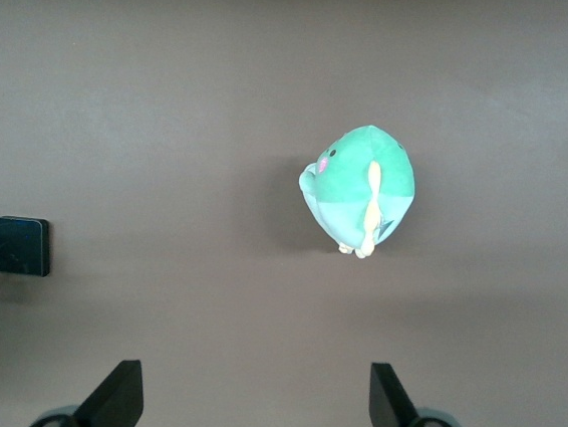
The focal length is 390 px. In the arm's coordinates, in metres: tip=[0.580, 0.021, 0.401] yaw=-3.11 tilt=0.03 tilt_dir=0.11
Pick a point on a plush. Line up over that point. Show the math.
Plush: pixel (357, 188)
Spot straight below the gripper: (283, 239)
Gap right in the picture ≈ 0.078 m
Gap up in the picture ≈ 0.074 m
Picture right, in the arm's axes = (cos(yaw), sin(yaw)) = (cos(-3.11), sin(-3.11)) = (-1.000, -0.032)
Picture up, in the arm's axes = (-sin(yaw), cos(yaw)) = (0.032, -1.000)
Move = gap right · picture right + gap up · picture up = 0.078 · (-1.000, -0.032) + 0.074 · (0.032, -1.000) = (-0.076, -0.076) m
Target = tip + move = (0.580, 0.021) + (-0.076, -0.076) = (0.504, -0.055) m
Distance to move = √((-0.076)² + (-0.076)²) = 0.107 m
Lined up before moving (within 0.02 m)? 0.107 ≥ 0.02, so no
